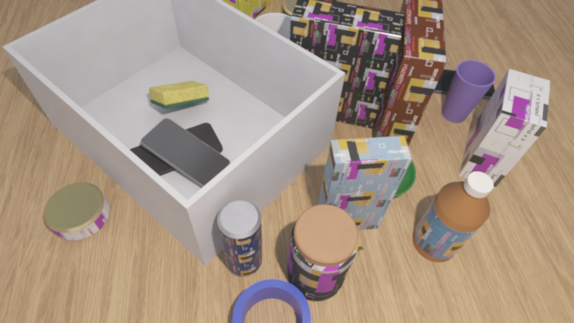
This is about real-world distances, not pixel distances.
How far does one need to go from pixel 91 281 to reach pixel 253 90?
1.378 ft

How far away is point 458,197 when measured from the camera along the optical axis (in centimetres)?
51.7

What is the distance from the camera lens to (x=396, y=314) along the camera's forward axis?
1.873ft

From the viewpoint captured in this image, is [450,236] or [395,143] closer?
[395,143]

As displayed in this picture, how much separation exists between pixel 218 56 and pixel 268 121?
16.2 centimetres

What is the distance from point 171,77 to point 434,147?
51.8 cm

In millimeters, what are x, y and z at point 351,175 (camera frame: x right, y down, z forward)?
(79, 17, 510)

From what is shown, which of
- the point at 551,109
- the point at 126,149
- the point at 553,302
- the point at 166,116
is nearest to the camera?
the point at 126,149

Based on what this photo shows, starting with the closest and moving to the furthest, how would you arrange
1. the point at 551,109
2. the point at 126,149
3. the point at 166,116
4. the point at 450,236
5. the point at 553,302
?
the point at 126,149 → the point at 450,236 → the point at 553,302 → the point at 166,116 → the point at 551,109

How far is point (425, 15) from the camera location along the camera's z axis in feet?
2.042

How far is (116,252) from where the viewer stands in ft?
1.989

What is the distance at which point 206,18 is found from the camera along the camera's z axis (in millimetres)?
739

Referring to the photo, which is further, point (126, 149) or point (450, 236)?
point (450, 236)

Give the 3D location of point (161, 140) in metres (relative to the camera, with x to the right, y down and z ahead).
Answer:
(-0.207, -0.035, 0.685)

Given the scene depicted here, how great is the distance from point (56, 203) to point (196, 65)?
0.379 meters

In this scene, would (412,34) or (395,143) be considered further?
(412,34)

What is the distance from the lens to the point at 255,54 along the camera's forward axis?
708 mm

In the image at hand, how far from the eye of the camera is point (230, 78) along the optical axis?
2.664 feet

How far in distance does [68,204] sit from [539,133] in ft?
2.239

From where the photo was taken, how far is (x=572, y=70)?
0.881 m

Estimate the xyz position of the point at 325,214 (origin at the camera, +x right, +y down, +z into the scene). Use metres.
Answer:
(0.047, 0.064, 0.501)

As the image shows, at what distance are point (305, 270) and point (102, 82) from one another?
1.742ft

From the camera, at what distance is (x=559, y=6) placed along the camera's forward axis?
1016 millimetres
